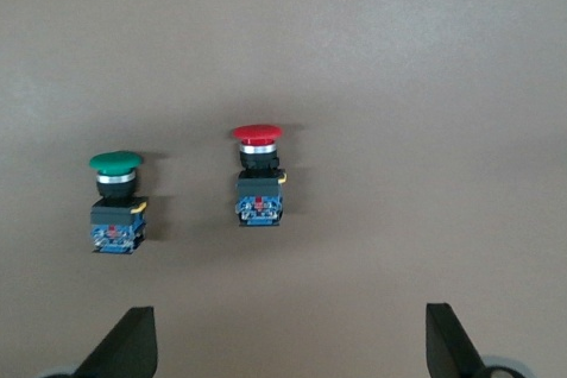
To line up with the red cap at (256, 134), the gripper must shift left.
The up/down move of the end effector in its own frame that lines it up with the red cap at (256, 134) is 4.5 cm up.
